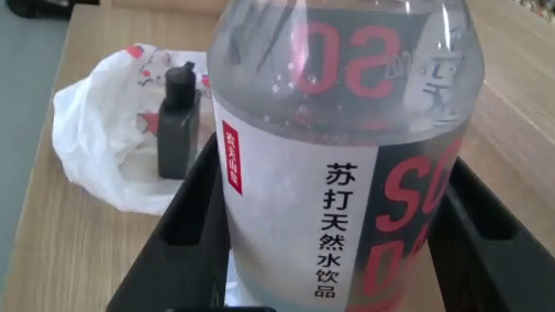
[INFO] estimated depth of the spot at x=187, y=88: 37.8 cm
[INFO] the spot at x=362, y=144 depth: 6.5 cm
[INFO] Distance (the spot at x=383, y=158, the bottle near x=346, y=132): 0.9 cm
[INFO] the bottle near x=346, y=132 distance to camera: 6.5 cm
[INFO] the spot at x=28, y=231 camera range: 36.6 cm
